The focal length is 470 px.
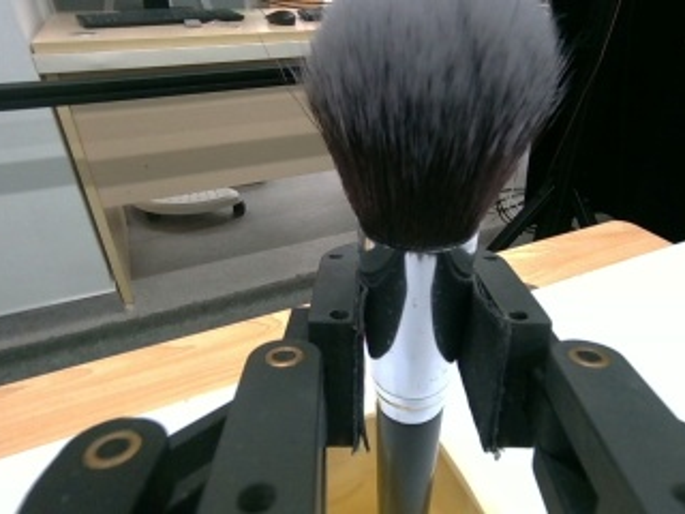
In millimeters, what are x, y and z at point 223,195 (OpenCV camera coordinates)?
(-456, -236, 1814)

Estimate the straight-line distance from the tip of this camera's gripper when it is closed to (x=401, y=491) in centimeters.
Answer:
7.2

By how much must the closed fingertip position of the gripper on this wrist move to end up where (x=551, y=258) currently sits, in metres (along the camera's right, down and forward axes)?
(0.235, -0.006, 0.430)

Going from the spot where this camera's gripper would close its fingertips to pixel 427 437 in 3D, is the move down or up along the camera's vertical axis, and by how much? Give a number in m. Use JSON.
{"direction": "down", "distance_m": 0.041}

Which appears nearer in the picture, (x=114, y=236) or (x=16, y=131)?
(x=16, y=131)

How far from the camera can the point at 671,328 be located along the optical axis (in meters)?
0.410

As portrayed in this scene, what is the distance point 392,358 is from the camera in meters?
0.098

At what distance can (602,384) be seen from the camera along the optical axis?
0.206ft

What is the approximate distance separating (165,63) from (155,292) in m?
0.690

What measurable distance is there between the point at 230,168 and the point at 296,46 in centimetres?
39.6

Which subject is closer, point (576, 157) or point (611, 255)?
point (611, 255)

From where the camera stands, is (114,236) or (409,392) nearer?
(409,392)

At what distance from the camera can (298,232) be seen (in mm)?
1784

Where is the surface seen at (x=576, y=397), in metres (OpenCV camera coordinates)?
(0.031, 0.019, 0.061)

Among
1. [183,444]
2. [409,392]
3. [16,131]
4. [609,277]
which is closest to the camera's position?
[183,444]

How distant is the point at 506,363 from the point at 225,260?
5.271ft

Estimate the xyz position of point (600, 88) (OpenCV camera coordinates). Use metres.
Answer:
(0.733, -0.478, 1.281)

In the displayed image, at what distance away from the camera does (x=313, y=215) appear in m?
1.896

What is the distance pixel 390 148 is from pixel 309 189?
2.062 metres

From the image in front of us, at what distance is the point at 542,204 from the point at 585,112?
33.3cm

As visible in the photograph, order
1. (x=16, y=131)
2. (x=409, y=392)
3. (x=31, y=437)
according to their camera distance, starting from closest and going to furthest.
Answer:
(x=409, y=392)
(x=31, y=437)
(x=16, y=131)

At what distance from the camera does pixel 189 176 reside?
4.404ft

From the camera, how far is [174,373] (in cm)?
40.2

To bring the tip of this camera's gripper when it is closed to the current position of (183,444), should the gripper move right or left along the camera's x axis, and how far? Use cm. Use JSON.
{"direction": "left", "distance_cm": 3.7}

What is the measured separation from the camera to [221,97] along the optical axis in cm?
125.7

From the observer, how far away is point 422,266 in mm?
85

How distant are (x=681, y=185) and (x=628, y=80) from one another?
337mm
